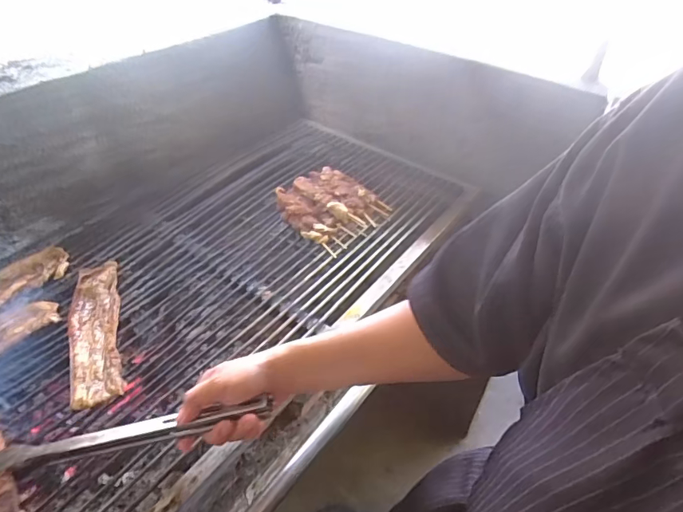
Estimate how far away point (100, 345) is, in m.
0.67
